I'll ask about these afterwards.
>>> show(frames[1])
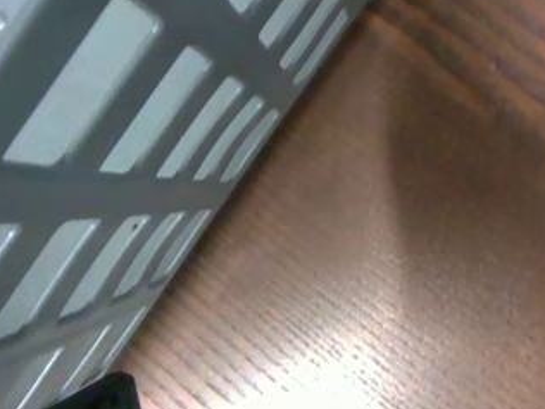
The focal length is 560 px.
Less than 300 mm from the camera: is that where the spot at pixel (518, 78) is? yes
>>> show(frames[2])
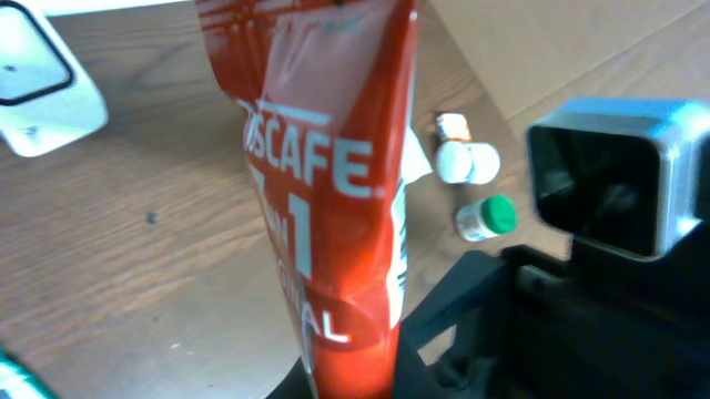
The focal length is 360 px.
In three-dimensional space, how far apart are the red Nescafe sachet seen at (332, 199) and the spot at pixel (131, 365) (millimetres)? roughly 417 mm
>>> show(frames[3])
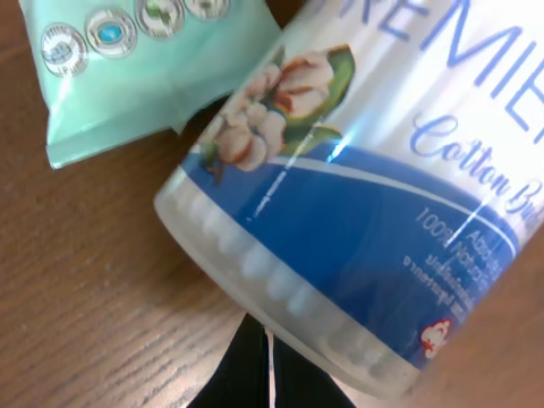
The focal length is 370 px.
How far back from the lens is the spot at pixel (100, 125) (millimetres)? roughly 115 mm
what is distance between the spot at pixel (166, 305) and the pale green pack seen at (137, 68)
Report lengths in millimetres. roughly 81 mm
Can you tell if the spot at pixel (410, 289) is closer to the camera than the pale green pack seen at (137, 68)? yes
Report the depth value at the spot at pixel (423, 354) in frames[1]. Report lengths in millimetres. roughly 203 mm
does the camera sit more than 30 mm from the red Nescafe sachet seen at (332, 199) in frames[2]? yes
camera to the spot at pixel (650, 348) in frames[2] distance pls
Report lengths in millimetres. roughly 106 mm
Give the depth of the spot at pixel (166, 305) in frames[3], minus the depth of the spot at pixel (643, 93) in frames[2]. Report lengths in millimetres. -521 mm
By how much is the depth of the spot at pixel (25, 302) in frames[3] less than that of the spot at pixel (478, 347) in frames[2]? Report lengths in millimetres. 20 mm
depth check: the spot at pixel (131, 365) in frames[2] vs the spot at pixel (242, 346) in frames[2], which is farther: the spot at pixel (242, 346) in frames[2]
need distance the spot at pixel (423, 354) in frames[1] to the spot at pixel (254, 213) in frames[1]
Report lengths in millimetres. roughly 85 mm
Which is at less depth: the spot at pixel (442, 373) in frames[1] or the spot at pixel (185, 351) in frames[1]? the spot at pixel (442, 373) in frames[1]
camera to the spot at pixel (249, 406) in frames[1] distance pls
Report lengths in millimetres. roughly 222 mm
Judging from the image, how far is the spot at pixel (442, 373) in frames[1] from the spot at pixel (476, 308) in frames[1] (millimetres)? roughly 28 mm
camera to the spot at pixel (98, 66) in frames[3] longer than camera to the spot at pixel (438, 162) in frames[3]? yes
